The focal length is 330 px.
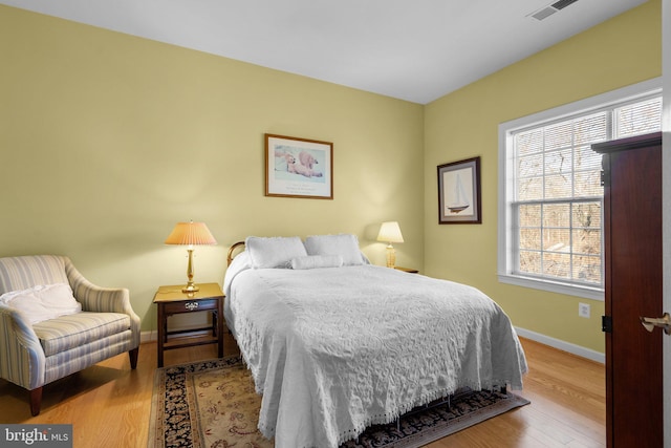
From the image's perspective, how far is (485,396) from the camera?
2.24m

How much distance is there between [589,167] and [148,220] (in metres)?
4.13

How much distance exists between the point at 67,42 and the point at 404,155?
150 inches

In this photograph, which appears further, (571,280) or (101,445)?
(571,280)

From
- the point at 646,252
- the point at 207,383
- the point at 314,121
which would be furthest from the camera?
the point at 314,121

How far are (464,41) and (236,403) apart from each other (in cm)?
360

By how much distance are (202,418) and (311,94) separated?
343 cm

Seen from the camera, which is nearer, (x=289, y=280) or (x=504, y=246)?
(x=289, y=280)

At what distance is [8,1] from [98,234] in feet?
6.49

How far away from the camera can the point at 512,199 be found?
3.66 metres

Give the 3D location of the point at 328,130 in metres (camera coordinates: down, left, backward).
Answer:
(-1.16, 0.08, -4.11)

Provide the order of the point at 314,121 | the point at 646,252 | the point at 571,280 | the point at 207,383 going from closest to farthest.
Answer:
the point at 646,252 < the point at 207,383 < the point at 571,280 < the point at 314,121

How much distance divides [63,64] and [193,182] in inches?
56.0

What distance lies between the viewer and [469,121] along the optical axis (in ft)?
13.4

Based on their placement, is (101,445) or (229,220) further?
(229,220)

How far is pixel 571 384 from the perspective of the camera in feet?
7.98

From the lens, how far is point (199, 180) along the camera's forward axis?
3406mm

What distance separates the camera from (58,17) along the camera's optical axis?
2.86 meters

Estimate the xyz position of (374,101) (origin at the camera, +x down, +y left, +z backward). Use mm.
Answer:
(-1647, -528, -4434)

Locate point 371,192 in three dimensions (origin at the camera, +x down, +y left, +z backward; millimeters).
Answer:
(-421, -484, -4418)

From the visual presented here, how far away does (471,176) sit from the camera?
405 cm

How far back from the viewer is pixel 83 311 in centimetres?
269

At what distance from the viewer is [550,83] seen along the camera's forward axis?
321 centimetres
